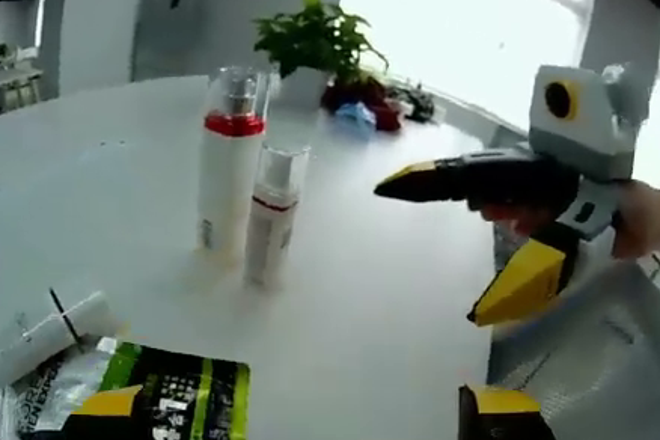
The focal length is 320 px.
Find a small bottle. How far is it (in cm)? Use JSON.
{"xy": [282, 169], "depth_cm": 20.4}
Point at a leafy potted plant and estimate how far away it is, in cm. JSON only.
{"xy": [318, 42], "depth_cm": 70.6}
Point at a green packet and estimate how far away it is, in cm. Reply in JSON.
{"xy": [198, 395], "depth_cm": 17.7}
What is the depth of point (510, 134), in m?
1.083
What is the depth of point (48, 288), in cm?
20.8
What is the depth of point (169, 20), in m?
2.217
